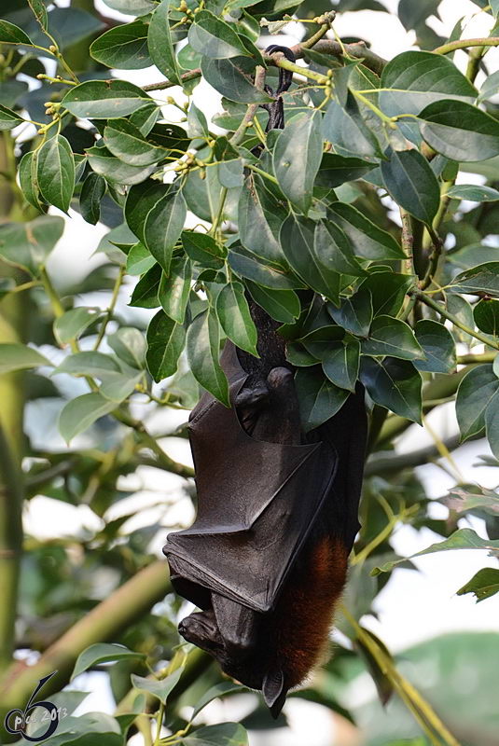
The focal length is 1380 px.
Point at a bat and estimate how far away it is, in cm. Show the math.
Position in the image: (267, 522)
Edge pixels: (272, 321), (272, 712)
Size in pixels = 712 - 321 = 391 px
Real size ~ 24.0 cm
Depth = focal length * real size / size in pixels = 1380 * 24.0 / 391 = 84.7 cm
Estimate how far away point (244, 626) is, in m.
0.823
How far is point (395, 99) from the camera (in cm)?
63.7
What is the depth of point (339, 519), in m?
0.866
